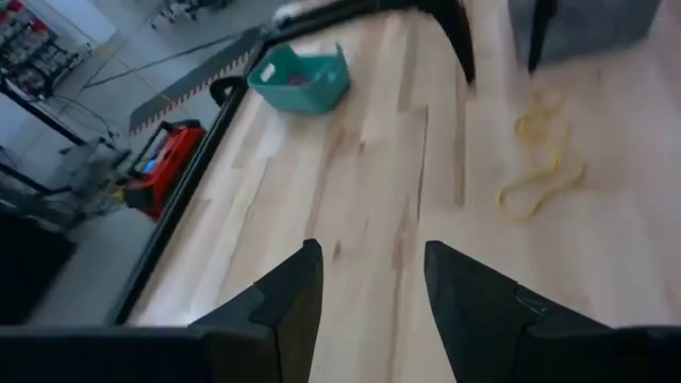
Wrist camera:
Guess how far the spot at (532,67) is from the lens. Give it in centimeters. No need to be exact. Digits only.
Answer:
28
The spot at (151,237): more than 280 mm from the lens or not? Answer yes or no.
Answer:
Yes
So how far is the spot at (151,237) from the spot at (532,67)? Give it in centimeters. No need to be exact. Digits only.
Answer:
51
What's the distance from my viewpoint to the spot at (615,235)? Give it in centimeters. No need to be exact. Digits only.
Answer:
26
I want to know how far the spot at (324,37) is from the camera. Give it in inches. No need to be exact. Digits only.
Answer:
26
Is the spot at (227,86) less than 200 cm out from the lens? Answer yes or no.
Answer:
Yes
